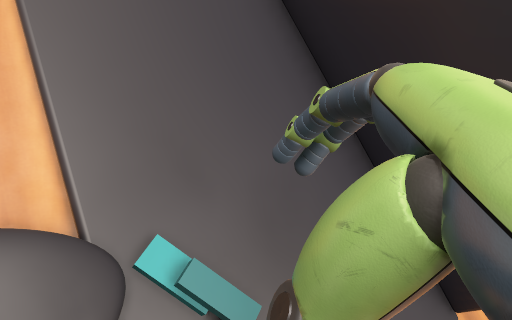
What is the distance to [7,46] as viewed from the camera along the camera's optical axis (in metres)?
0.293

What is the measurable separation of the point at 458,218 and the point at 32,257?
8.90 inches

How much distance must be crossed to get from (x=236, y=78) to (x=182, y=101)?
0.244 feet

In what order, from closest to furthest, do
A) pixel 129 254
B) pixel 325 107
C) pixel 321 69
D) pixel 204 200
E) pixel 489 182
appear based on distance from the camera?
pixel 489 182 → pixel 325 107 → pixel 129 254 → pixel 204 200 → pixel 321 69

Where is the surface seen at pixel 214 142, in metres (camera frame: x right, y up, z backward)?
(-0.038, 0.016, -0.326)

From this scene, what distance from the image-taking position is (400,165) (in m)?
0.080

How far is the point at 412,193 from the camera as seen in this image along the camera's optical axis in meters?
0.076

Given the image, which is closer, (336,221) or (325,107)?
(336,221)

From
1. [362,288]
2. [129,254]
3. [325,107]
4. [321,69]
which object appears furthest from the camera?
[321,69]

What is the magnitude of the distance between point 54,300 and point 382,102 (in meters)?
0.205

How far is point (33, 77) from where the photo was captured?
0.956ft

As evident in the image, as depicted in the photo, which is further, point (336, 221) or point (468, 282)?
point (336, 221)

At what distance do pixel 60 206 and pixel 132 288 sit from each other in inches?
3.17

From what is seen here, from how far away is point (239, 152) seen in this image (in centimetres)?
33.4

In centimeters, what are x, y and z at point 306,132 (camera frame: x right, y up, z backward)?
(2.8, 1.5, -19.6)

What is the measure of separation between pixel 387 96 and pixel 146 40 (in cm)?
29.9

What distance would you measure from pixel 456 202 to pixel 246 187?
0.259 m

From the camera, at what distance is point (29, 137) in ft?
0.881

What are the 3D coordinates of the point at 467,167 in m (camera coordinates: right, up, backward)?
(0.039, -0.001, -0.066)

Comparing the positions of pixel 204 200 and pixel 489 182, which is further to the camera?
pixel 204 200

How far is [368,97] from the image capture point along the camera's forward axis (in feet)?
0.429

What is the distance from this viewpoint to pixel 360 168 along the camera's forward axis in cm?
40.3

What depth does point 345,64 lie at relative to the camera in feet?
1.372
